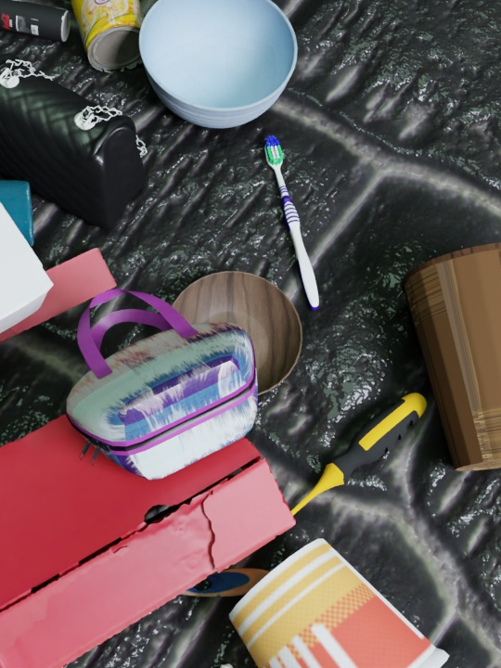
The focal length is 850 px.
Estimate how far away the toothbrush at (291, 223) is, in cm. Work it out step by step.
Edge pixels: (270, 135), (313, 310)
Real size parallel to the image plane: about 17.2 cm
Size in pixels = sqrt((313 - 270)^2 + (310 - 135)^2) = 180 px
Depth = focal length * real size / size in pixels = 850 * 17.2 / 180 = 81.2 cm
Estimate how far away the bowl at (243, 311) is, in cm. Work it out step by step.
Edge pixels: (195, 280), (289, 375)
Real size parallel to the image plane: about 11.8 cm
Size in pixels = sqrt((289 - 195)^2 + (375 - 280)^2) = 134 px
Depth = focal length * real size / size in pixels = 850 * 11.8 / 134 = 74.9 cm
